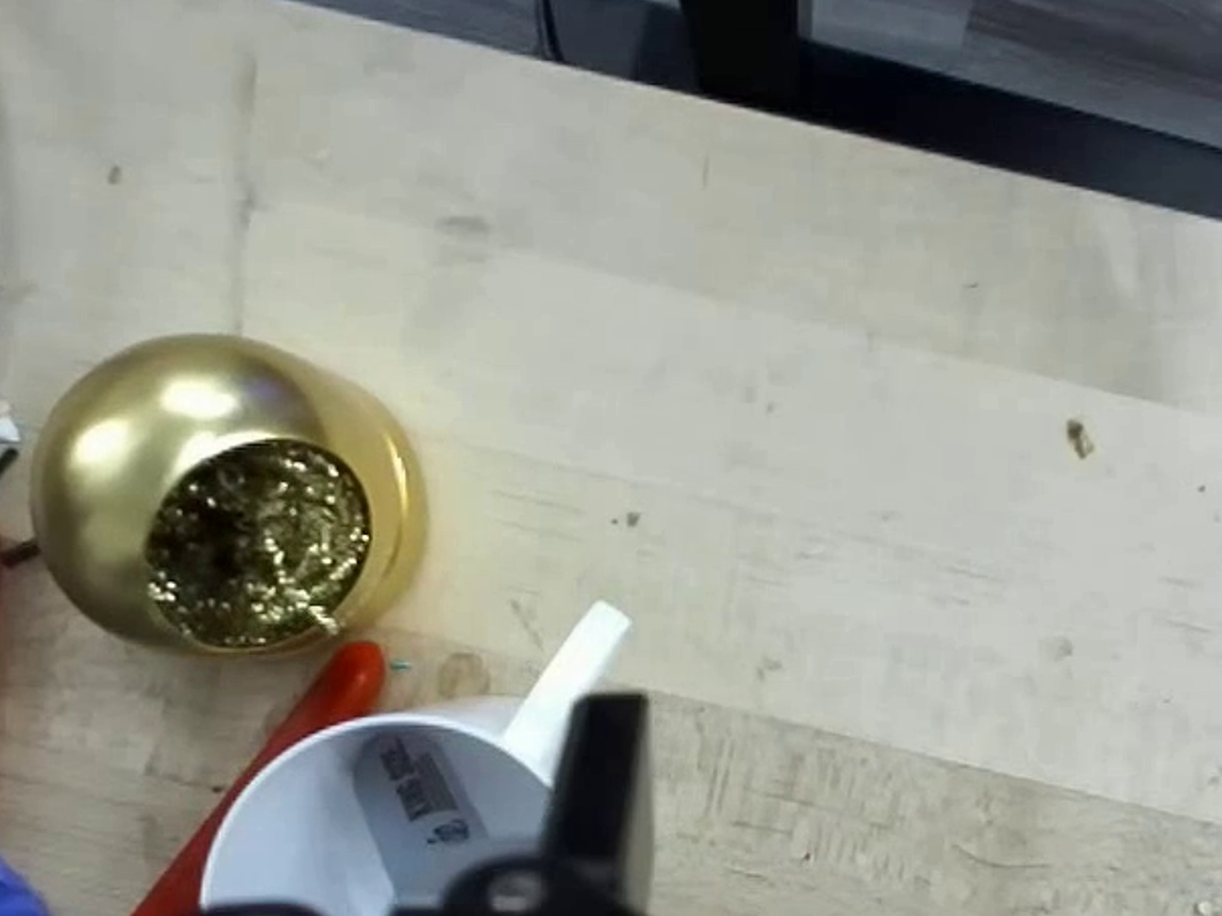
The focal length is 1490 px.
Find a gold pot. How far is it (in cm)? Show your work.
Location: (223, 471)
Endpoints: (227, 337), (227, 651)
Size in the image = 651 - 337 = 314 px
Physical size ≈ 6.2 cm
Distance = focal length × physical size / size in the image = 1490 × 6.2 / 314 = 29.4 cm
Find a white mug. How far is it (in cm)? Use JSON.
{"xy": [404, 795], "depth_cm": 29.0}
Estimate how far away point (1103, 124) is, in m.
1.171
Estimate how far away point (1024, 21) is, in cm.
123.7
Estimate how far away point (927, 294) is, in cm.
34.4
